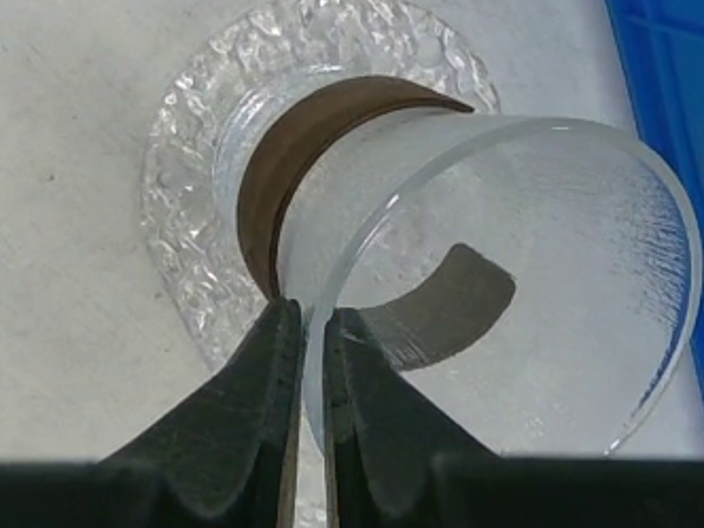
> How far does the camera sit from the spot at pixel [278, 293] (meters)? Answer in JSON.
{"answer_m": 0.180}
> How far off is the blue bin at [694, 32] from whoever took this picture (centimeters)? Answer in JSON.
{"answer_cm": 22.9}
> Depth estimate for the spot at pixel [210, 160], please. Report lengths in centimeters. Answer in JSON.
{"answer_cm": 23.7}
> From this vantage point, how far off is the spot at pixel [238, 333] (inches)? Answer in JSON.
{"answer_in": 10.4}
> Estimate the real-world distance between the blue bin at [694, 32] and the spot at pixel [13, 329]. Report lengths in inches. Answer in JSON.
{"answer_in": 8.3}
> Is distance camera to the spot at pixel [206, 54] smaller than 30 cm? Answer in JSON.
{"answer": true}
